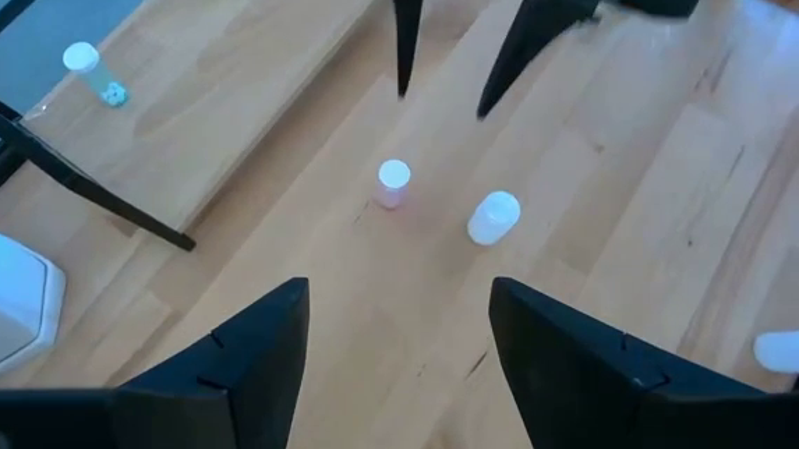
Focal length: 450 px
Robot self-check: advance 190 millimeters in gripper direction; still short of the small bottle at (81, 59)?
Yes
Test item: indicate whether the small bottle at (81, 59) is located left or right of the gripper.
Looks like left.
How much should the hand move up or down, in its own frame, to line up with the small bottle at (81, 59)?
Shift 58 millimeters up.
